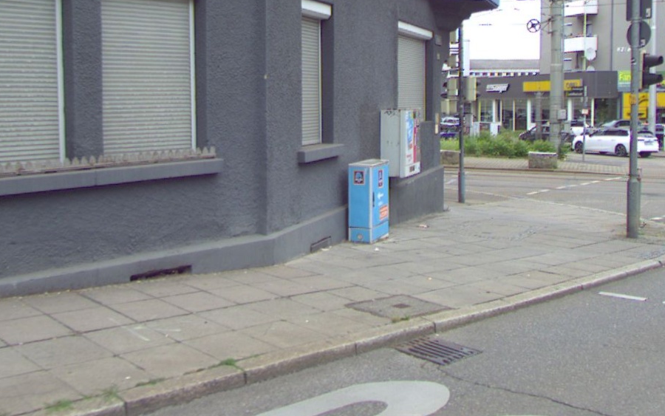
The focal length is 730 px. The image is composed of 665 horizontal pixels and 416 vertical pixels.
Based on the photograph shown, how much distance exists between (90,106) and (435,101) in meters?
9.51

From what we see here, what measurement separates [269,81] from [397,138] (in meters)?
4.10

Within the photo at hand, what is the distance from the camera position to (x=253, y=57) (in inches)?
302

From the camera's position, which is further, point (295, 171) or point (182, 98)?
point (295, 171)

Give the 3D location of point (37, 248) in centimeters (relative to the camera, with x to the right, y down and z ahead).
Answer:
(-252, 34, 606)

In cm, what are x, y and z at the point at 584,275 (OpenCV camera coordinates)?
(273, 69, 863)

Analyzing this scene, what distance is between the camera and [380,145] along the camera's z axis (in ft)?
37.7

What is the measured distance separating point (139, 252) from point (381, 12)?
20.1ft

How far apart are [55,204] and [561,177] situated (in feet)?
68.5

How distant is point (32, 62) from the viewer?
238 inches

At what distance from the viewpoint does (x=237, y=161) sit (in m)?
7.61

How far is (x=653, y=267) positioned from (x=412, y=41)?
597 centimetres

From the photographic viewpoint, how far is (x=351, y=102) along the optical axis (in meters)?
10.2

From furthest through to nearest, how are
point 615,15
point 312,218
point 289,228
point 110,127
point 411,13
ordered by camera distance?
point 615,15 > point 411,13 > point 312,218 > point 289,228 > point 110,127

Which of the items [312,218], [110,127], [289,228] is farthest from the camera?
[312,218]

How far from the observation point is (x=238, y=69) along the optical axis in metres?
7.53

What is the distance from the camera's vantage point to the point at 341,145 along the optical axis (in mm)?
9684

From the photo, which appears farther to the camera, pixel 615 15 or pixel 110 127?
pixel 615 15

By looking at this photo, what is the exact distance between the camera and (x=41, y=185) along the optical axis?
589cm

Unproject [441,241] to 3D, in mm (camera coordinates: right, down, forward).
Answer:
(1476, 427, 10552)

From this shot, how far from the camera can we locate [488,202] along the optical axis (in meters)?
18.5

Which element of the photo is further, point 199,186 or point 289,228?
point 289,228

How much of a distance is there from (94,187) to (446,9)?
9964 mm
